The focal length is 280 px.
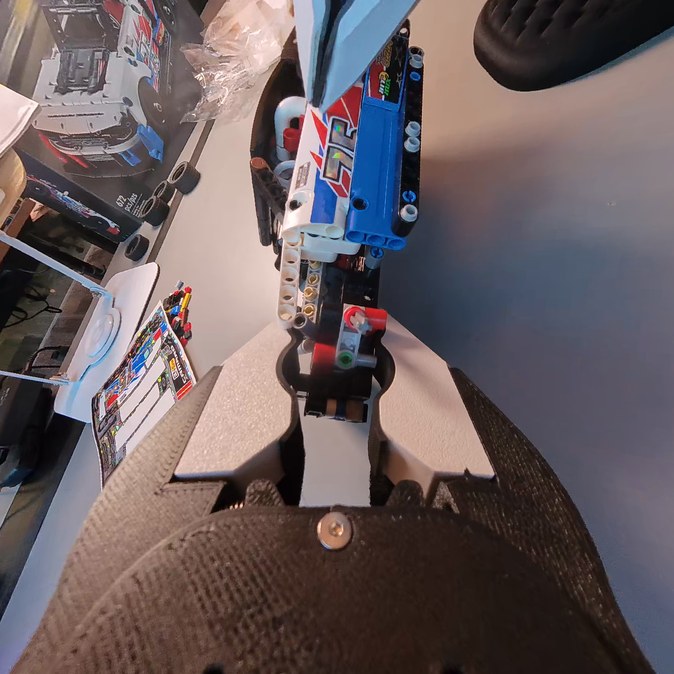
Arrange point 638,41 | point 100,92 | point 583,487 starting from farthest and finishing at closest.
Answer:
point 100,92
point 638,41
point 583,487

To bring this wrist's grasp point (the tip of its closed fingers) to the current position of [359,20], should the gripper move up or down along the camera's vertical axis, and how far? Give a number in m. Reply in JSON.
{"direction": "up", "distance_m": 0.087}

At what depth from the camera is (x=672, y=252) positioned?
129mm

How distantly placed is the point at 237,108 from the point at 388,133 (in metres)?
0.457

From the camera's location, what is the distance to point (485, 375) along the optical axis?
150 mm

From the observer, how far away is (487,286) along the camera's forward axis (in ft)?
0.543

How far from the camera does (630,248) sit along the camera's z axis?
13.7 cm

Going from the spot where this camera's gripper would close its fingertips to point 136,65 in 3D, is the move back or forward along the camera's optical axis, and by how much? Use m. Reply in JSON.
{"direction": "forward", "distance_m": 0.296}

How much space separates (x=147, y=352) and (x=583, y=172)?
407mm

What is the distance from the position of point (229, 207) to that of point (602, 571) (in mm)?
413

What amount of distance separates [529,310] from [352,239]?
0.109 m

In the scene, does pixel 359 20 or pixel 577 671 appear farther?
pixel 359 20

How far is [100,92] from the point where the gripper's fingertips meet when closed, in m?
0.566

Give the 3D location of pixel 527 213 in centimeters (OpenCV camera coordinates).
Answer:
(11.3, -7.3, 16.8)

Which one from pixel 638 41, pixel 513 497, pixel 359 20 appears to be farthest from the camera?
pixel 638 41

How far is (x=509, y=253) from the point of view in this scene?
6.51 inches

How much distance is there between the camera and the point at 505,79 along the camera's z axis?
0.202 metres

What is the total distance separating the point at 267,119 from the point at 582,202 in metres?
0.172

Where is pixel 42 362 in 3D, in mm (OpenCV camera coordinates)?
(-493, 43, 473)

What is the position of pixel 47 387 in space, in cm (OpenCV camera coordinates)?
(-45.5, 8.0, 44.4)

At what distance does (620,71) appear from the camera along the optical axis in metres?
0.168

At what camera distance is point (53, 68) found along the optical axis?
382mm

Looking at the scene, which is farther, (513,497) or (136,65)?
(136,65)

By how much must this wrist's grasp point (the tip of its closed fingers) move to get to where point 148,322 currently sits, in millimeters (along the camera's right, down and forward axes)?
(-228, -4, 189)

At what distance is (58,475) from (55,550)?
8.7cm

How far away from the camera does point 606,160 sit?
0.156 m

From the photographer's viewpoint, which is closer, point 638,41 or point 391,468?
point 391,468
